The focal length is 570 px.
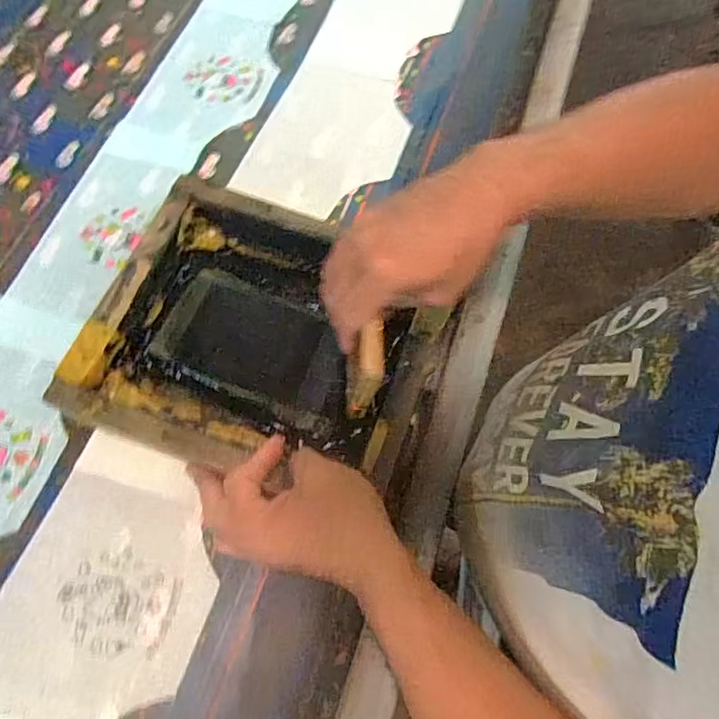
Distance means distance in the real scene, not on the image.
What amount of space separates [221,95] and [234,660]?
0.59 meters

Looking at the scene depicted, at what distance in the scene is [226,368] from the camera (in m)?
0.53

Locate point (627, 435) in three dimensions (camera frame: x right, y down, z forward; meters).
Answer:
(0.146, 0.041, 0.313)

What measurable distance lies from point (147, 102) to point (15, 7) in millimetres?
254

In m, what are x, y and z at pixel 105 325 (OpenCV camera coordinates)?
(-0.217, -0.029, 0.491)

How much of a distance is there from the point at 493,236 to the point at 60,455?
400 millimetres

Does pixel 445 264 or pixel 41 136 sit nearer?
pixel 445 264

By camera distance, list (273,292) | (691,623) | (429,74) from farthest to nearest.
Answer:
(429,74) > (273,292) > (691,623)

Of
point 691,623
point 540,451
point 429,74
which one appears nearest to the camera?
point 691,623

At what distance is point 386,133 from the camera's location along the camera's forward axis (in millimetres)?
653

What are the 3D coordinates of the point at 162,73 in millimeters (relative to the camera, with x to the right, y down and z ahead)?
(-239, -346, 695)

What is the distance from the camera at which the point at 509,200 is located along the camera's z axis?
381 mm

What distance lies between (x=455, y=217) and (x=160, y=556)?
0.35 m

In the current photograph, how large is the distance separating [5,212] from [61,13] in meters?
0.31

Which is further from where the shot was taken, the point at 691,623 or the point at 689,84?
the point at 689,84

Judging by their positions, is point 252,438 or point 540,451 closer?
point 540,451

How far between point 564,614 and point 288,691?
0.24 metres

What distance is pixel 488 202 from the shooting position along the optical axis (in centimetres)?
38.1

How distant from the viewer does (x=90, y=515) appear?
0.47 metres

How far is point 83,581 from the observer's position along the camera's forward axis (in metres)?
0.45

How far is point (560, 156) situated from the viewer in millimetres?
382

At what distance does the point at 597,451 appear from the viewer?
0.32 m

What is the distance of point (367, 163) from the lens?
638mm
